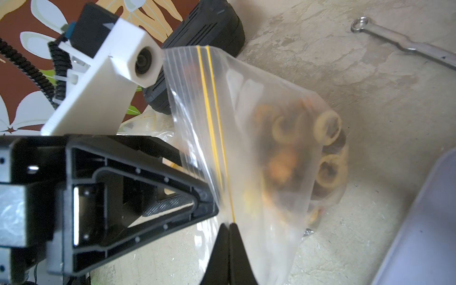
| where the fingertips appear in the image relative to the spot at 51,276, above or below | above |
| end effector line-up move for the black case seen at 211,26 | left: 31 millimeters and up: 133 millimeters |
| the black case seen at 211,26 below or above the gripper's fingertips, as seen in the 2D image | above |
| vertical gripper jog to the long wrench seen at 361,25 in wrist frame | up: 124 millimeters |
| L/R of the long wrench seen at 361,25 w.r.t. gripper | right |
